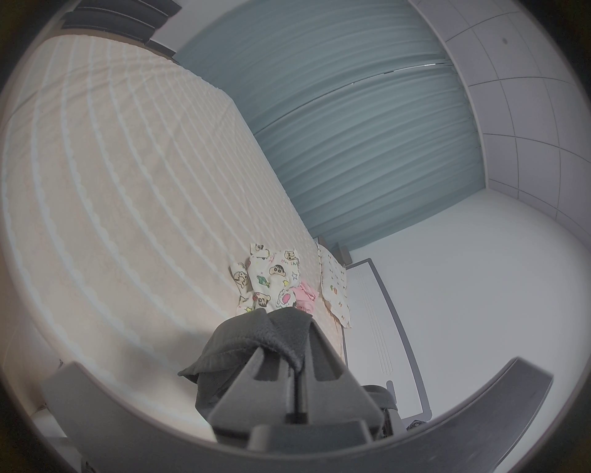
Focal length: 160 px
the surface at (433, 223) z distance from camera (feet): 4.9
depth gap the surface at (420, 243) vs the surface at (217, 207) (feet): 3.1
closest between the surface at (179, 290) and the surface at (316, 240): surface at (179, 290)
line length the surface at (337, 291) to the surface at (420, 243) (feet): 3.7
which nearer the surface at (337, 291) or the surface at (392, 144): surface at (337, 291)
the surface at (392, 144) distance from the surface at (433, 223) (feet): 3.4
